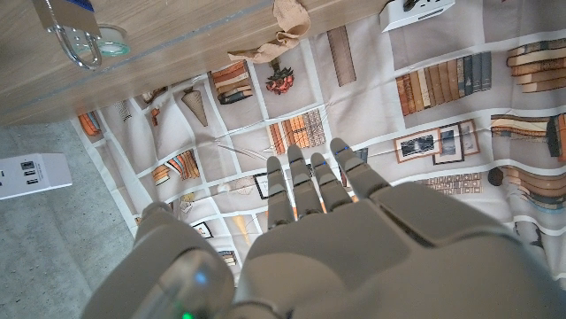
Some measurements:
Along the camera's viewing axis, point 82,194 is 92 cm out.
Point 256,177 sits 75 cm from the camera.
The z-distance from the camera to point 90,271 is 91 cm.
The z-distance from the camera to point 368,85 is 58 cm.
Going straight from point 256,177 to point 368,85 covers 47 cm.
